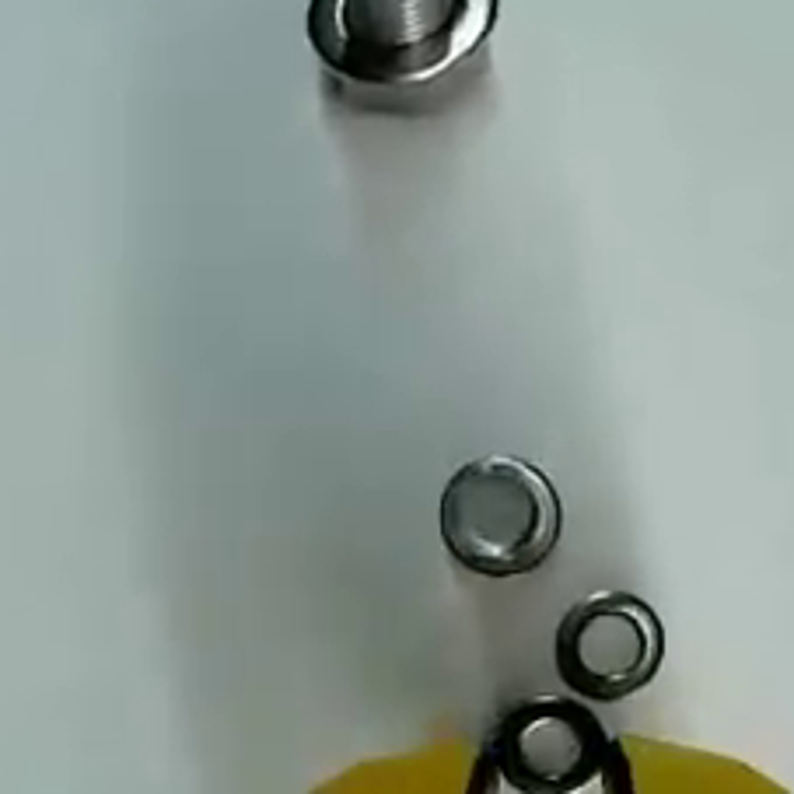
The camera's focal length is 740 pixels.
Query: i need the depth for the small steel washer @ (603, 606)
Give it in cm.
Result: 12.8 centimetres.
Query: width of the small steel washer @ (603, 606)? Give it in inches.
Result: 0.7 inches.
